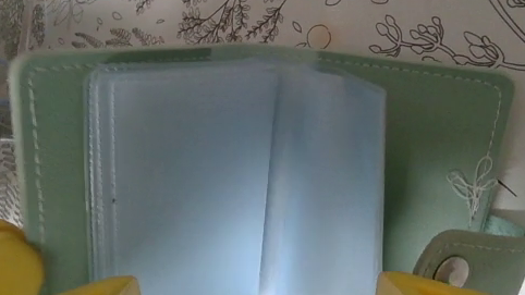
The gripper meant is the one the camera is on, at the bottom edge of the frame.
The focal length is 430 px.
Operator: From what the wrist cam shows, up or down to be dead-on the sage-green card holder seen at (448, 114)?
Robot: Up
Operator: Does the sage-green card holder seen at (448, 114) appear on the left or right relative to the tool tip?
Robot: Right
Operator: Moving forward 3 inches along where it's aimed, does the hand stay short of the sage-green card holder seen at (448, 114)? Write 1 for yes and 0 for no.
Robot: 0
